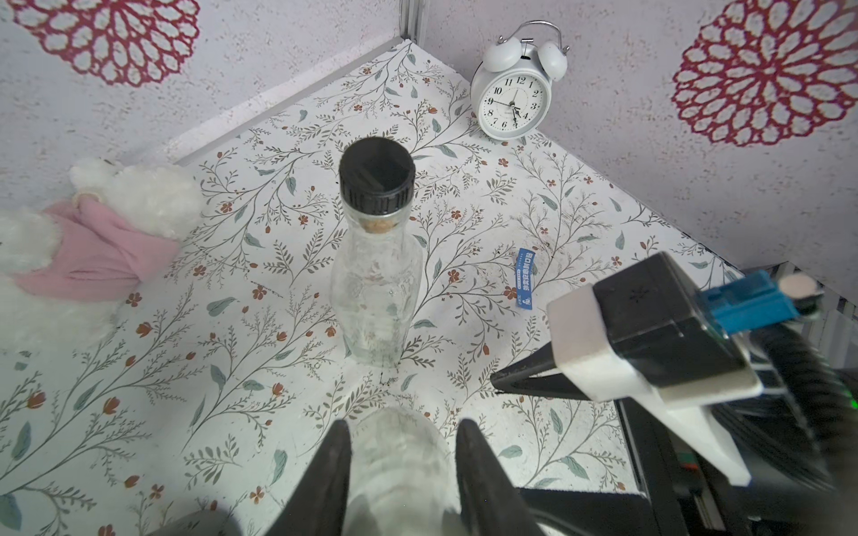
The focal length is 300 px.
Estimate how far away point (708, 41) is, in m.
0.364
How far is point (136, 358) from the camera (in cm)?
31.9
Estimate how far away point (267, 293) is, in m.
0.358
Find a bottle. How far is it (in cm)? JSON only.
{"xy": [376, 159], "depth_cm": 11.2}
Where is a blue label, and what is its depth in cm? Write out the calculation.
Location: (525, 255)
Edges: (522, 308), (526, 248)
Apparent size = √((526 − 522)² + (308 − 248)²) = 60 px
Physical size ≈ 7.3 cm
Depth = focal length × physical size ÷ apparent size = 300 × 7.3 ÷ 60 = 36.5 cm
